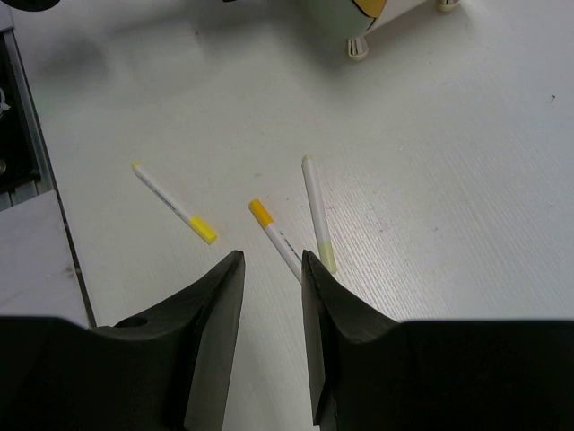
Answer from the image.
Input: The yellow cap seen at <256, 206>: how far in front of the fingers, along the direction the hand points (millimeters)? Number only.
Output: 152
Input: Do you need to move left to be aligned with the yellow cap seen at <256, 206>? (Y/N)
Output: Y
